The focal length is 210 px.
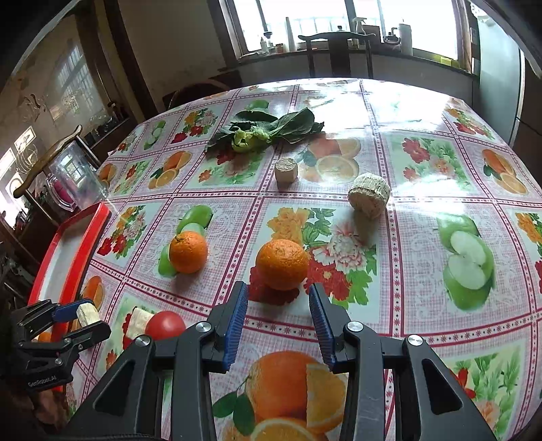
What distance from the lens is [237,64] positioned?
1.138m

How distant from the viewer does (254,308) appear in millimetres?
137

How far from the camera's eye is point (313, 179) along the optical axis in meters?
0.206

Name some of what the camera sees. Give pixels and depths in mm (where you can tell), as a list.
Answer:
- chair [339, 51]
- leafy green vegetable [264, 131]
- orange [282, 265]: 126 mm

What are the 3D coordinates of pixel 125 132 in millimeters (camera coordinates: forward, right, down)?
(1114, -1124, -747)

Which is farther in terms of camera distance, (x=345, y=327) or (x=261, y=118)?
(x=261, y=118)

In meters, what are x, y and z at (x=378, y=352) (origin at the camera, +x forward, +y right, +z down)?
(0.060, 0.037, 0.043)

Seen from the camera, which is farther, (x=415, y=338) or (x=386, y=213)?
(x=386, y=213)

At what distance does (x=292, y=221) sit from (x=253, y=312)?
0.272 ft

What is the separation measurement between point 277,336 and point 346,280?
60 mm

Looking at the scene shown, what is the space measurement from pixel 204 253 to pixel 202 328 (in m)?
0.091

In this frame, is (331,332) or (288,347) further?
(288,347)

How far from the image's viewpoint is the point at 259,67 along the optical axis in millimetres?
1128

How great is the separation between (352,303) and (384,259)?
0.041 metres

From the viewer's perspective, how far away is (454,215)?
132 mm

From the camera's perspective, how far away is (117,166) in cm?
37.0

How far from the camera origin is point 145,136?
39.0 centimetres

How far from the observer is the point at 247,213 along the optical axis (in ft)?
0.643
